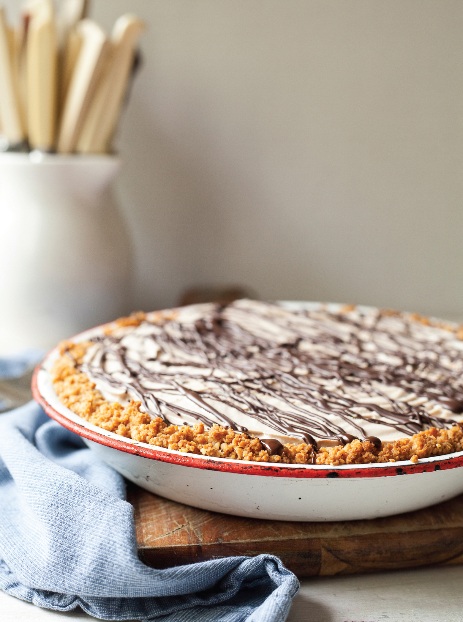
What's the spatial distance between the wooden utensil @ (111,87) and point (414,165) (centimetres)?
I'd say 26.7 centimetres.
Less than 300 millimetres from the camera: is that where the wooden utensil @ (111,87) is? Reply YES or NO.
NO.
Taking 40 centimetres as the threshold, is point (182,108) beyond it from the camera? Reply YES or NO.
YES.
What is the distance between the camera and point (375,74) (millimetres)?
Close to 705 millimetres.
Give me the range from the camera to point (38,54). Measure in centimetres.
Close to 57.2 centimetres.
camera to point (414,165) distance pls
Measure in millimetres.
It's roughly 730 millimetres from the lens.
